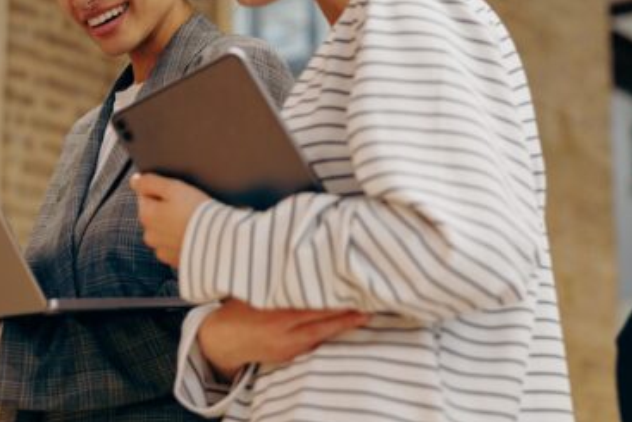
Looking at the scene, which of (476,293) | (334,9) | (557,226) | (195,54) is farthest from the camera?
(557,226)

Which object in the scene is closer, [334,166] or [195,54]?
[334,166]

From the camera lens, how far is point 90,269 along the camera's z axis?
1.89m

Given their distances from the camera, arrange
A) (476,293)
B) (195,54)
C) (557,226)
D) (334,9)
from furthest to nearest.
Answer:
(557,226)
(195,54)
(334,9)
(476,293)

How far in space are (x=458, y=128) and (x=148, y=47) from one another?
0.75 m

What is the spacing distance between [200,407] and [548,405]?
34 centimetres

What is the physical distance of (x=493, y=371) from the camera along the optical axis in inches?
57.9

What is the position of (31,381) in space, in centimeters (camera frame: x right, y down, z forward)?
(-32, 19, 182)

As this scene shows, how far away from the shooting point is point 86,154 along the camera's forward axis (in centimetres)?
203

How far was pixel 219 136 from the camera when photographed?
1496 mm

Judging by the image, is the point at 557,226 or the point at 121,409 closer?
the point at 121,409

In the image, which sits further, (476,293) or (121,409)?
(121,409)

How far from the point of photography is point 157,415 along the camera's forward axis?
5.90 feet

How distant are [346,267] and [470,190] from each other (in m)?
0.13

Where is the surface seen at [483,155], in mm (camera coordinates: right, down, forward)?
(146, -49, 1432)

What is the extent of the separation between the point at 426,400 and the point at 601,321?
6.60 meters

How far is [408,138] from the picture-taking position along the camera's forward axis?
4.63ft

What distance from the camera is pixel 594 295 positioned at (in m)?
7.84

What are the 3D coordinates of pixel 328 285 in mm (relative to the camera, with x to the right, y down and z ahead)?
(10, 64, 1407)

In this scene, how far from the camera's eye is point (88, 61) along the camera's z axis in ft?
16.5

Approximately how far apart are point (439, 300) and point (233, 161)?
0.24 m

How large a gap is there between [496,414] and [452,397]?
0.15ft

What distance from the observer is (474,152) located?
143 cm
